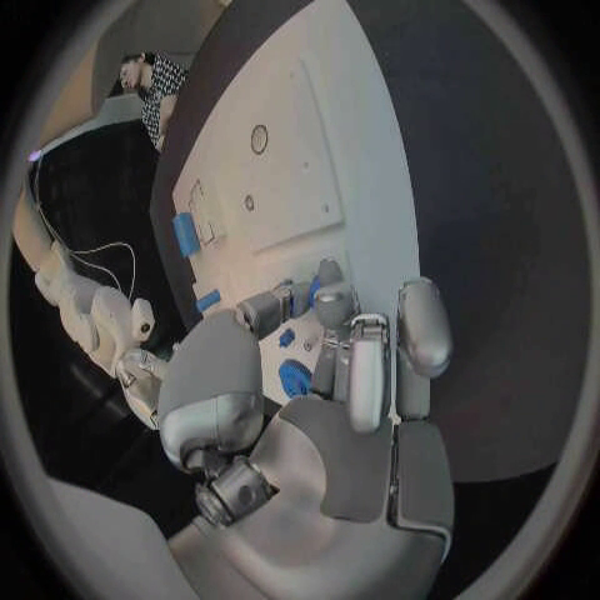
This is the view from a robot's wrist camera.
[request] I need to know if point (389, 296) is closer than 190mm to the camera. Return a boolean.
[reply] true
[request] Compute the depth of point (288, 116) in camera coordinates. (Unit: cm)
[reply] 10.5cm
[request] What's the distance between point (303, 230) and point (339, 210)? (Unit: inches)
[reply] 1.3in
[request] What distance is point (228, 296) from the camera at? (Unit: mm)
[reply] 238mm
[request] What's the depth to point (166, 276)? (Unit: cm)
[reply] 49.0cm
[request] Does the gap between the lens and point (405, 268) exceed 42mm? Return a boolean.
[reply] true
